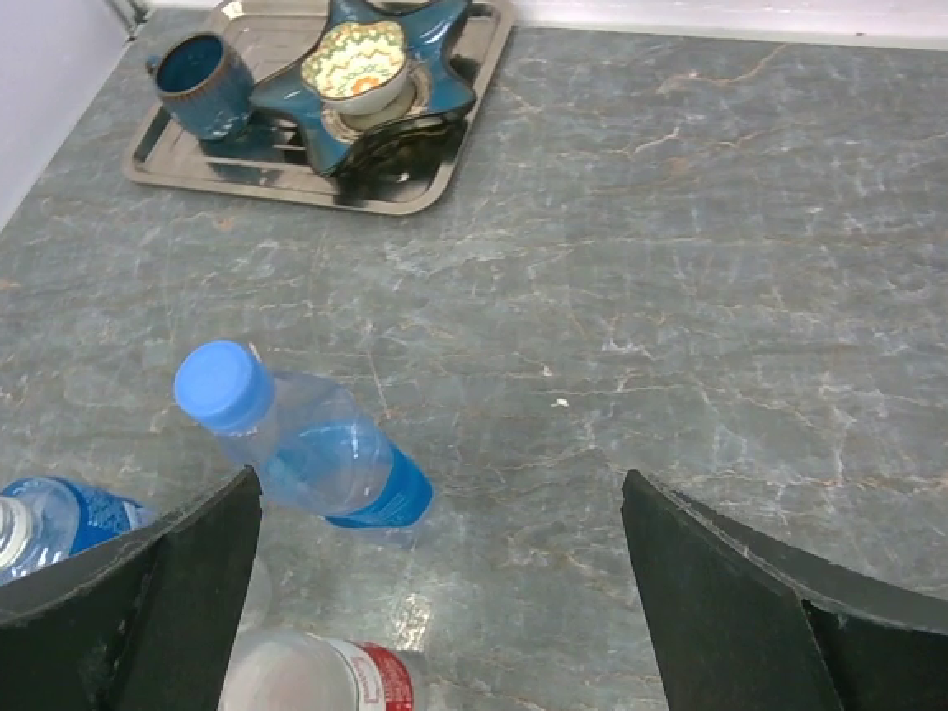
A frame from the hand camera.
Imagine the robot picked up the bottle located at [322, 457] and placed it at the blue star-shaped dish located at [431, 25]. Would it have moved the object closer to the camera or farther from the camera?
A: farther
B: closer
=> A
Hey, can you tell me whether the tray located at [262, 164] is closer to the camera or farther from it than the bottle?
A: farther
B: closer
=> A
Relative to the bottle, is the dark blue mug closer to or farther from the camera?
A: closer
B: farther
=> B
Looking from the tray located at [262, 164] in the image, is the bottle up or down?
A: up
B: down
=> B
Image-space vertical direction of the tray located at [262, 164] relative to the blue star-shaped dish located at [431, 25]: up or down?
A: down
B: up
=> A
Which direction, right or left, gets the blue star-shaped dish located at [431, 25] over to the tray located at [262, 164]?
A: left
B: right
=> A
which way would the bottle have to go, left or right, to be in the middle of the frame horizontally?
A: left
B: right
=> B
